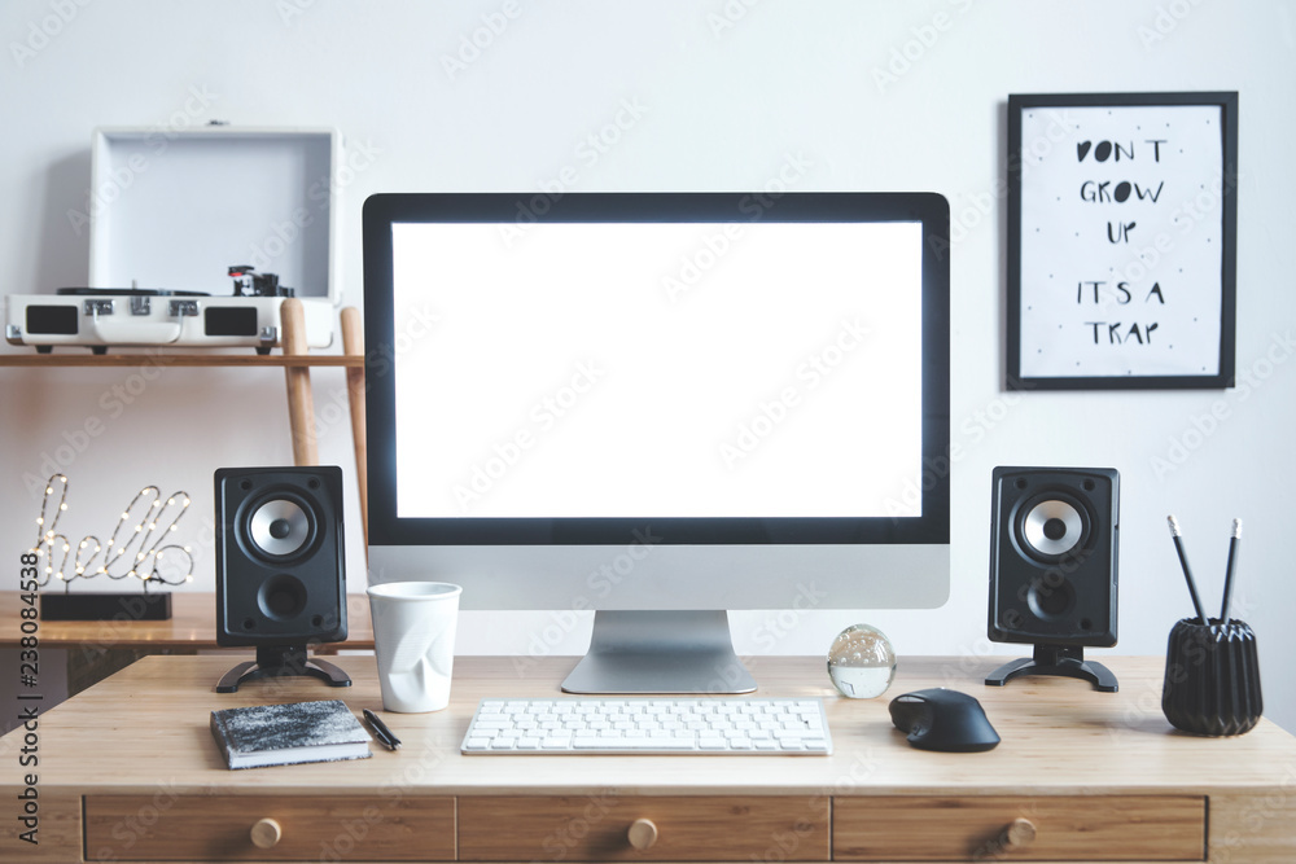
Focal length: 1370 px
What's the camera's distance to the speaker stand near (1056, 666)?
~1.24 m.
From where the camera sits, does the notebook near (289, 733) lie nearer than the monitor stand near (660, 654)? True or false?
True.
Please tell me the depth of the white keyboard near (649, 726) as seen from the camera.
~1.06 m.
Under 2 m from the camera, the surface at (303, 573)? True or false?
True.
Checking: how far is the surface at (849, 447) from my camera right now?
~1.20 m.
